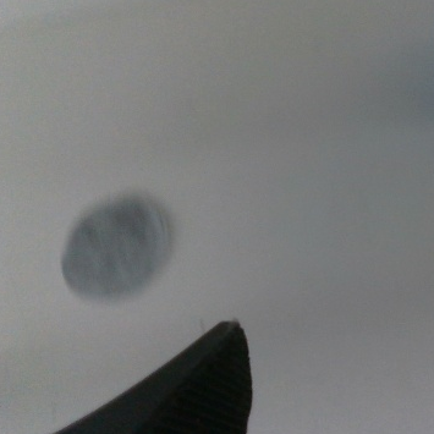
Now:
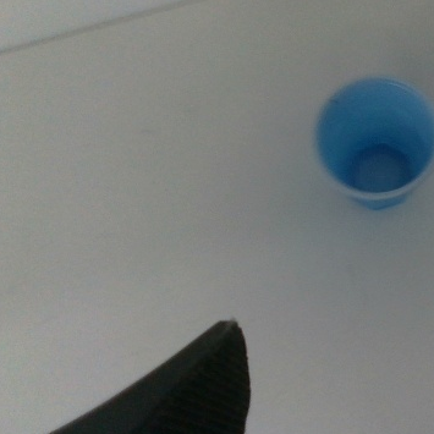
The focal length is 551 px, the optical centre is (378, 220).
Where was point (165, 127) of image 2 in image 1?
[332, 50]
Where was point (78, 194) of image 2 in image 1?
[266, 85]
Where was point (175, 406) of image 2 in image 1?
on the gripper
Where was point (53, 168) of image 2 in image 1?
[252, 68]
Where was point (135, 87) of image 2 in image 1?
[316, 25]
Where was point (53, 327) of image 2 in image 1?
[233, 162]
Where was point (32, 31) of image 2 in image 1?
out of view
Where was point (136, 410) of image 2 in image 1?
on the gripper
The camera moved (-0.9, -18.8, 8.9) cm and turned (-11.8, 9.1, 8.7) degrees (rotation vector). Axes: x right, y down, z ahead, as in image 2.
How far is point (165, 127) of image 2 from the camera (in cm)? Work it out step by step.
Match in image 1: (332, 50)
Lens distortion: small
With the camera's turn undone = (332, 50) rotated by (11.8, -9.1, -8.7) degrees = (195, -75)
Parallax in y = -75 − 127 = -202 px
Pixels from centre = -75 − 220 = -295 px
Depth = (focal length × move down − pixels from centre × move ahead) / parallax = (551 × (-18.8) − (-295) × 8.9) / (-202) = (-10358.8 − (-2625.5)) / (-202) = -7733.3 / (-202) = 38.3 cm
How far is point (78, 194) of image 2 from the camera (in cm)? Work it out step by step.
Match in image 1: (266, 85)
Lens distortion: small
With the camera's turn undone = (266, 85) rotated by (11.8, -9.1, -8.7) degrees = (127, -25)
Parallax in y = -25 − 194 = -219 px
Pixels from centre = -25 − 220 = -245 px
Depth = (focal length × move down − pixels from centre × move ahead) / parallax = (551 × (-18.8) − (-245) × 8.9) / (-219) = (-10358.8 − (-2180.5)) / (-219) = -8178.3 / (-219) = 37.3 cm
